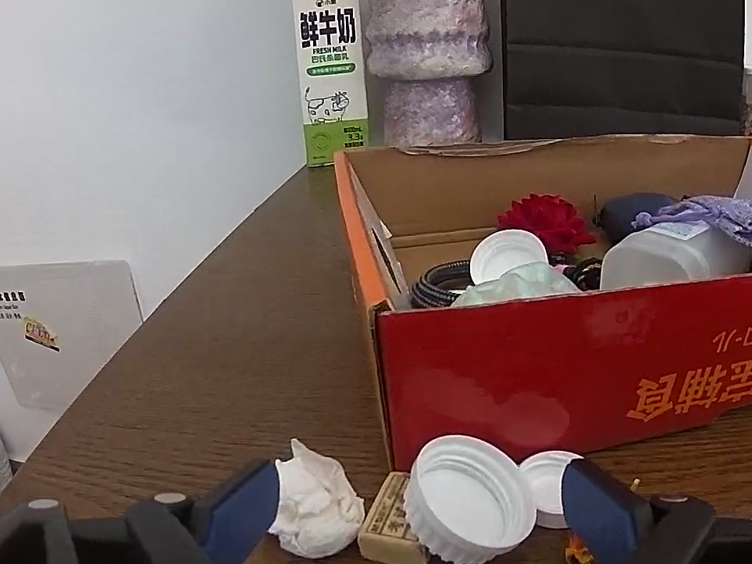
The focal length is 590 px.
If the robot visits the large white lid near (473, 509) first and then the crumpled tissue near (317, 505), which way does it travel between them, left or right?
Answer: left
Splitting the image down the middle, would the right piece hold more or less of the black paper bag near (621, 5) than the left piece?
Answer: more
